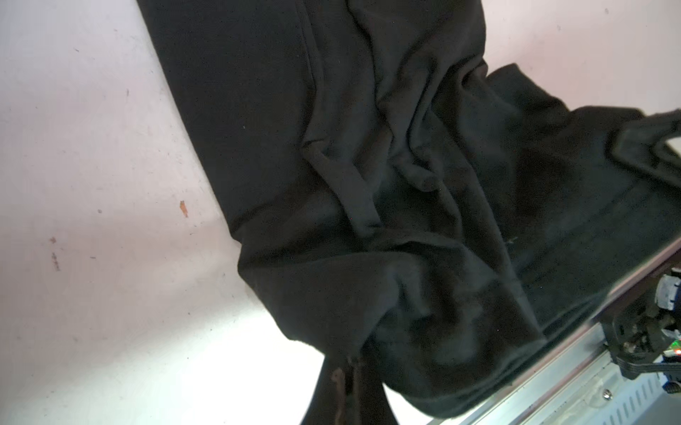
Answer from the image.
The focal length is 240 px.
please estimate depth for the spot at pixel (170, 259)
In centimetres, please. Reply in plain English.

Looks like 14.7 cm.

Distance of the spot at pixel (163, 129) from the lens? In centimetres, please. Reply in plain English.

About 14.7 cm.

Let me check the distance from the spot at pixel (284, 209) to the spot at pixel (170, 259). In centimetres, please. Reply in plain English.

Close to 7.5 cm.

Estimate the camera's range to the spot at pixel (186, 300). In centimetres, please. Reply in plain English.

It's roughly 14.9 cm from the lens.

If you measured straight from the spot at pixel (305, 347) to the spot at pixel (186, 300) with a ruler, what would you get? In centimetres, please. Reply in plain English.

About 8.3 cm.

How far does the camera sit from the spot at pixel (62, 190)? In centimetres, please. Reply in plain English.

Somewhere near 13.4 cm.

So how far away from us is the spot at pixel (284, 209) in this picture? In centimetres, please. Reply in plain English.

It's roughly 15.5 cm from the lens.

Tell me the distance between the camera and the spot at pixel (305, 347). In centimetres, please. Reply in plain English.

Approximately 16.7 cm.

